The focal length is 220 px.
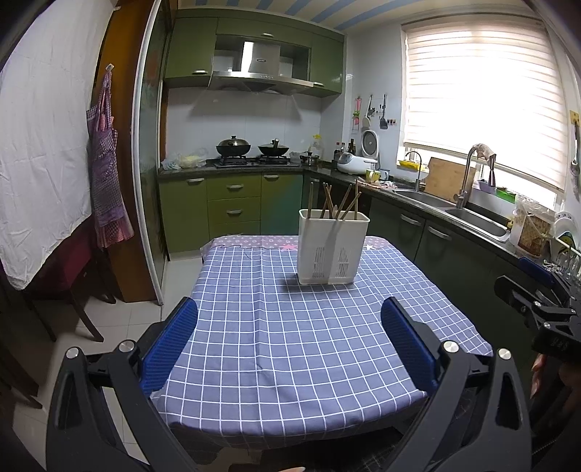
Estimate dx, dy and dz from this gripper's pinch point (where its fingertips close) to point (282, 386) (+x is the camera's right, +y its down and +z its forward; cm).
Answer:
(-0.8, 17.2, 13.2)

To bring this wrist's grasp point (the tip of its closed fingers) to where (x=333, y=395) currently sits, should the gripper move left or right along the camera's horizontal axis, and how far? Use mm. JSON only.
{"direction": "right", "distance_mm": 63}

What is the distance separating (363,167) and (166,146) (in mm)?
1865

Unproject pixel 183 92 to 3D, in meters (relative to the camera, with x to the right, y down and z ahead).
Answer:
(-1.040, -1.448, 1.705)

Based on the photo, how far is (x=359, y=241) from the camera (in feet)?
1.517

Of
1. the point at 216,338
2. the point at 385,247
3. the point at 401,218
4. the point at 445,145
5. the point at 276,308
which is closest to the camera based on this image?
the point at 216,338

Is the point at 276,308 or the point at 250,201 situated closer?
the point at 276,308

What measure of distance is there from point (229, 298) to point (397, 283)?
1.316 ft

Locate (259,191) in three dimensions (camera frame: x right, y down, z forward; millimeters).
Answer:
(-250, -407, 1906)

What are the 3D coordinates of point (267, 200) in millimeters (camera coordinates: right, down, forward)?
(-182, -336, 1972)

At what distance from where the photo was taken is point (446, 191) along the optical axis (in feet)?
3.958

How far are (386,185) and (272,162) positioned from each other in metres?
1.105

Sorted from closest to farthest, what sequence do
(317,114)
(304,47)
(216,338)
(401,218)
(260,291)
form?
(216,338) → (260,291) → (401,218) → (304,47) → (317,114)

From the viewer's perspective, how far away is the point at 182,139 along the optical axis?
1.900 metres

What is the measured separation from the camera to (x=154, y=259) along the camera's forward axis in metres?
1.365

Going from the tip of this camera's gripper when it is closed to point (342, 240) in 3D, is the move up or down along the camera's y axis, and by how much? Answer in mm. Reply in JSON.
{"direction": "up", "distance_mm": 29}

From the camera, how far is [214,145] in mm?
2062

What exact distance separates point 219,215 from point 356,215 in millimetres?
1559

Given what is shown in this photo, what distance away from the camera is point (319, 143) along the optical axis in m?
2.438

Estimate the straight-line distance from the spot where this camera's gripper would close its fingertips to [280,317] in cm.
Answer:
29.0

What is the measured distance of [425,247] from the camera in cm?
93.3

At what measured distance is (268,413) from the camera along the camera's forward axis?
0.724 ft

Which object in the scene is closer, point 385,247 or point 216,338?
point 216,338

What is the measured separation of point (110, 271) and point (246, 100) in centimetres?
202.0

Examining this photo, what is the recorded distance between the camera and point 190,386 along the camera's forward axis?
243mm

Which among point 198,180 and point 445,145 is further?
point 198,180

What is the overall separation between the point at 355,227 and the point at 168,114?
2212 millimetres
